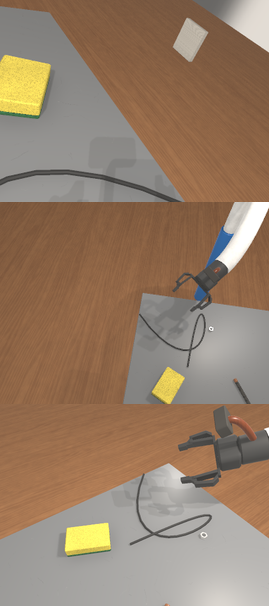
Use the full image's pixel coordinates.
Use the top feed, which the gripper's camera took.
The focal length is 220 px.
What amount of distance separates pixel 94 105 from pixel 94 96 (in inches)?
0.92

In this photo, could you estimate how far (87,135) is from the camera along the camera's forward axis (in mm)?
333

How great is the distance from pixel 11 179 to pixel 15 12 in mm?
444

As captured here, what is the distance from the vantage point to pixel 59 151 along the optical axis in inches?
11.71

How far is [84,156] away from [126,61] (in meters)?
1.60

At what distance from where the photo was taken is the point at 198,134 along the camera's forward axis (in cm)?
142.6

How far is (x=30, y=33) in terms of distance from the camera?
19.67 inches

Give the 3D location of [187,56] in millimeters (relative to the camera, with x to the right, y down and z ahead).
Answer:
(573, -475, 2308)

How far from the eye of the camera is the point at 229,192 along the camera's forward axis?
1.12 meters

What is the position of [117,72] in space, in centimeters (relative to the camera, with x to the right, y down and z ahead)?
(-12.8, -21.9, 167.5)

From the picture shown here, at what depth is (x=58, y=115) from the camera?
345 millimetres

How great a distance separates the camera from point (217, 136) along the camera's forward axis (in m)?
1.47

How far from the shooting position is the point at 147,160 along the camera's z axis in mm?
332

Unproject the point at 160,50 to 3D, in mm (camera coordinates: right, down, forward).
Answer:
(281, -531, 2282)

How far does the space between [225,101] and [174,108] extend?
0.64m

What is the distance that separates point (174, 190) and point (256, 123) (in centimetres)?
178.9

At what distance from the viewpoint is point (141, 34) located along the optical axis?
241.7 centimetres
